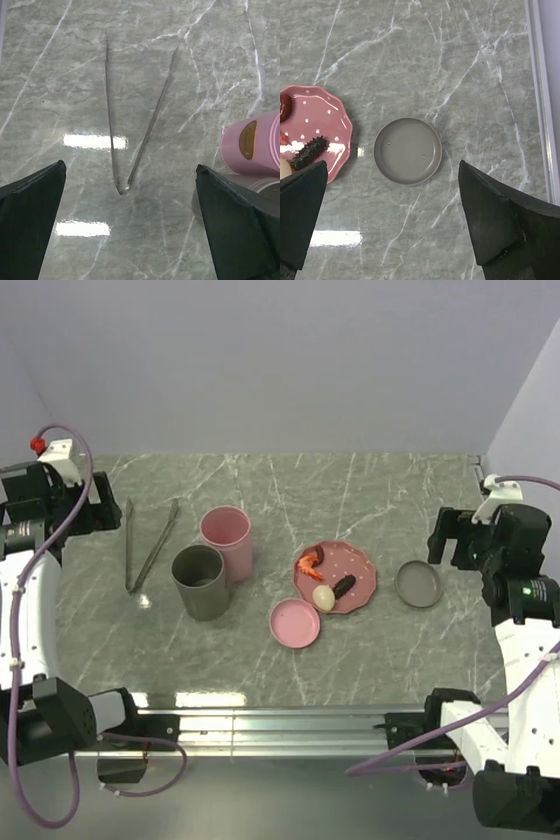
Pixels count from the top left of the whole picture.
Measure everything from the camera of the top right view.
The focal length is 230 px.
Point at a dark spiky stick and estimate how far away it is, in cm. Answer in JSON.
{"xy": [308, 153], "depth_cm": 38.5}
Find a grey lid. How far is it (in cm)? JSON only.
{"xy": [407, 150], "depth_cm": 39.3}
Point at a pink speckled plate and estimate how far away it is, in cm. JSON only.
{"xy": [319, 113], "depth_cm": 41.6}
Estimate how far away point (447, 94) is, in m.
0.415
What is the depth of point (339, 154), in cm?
39.9
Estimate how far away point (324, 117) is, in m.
0.414
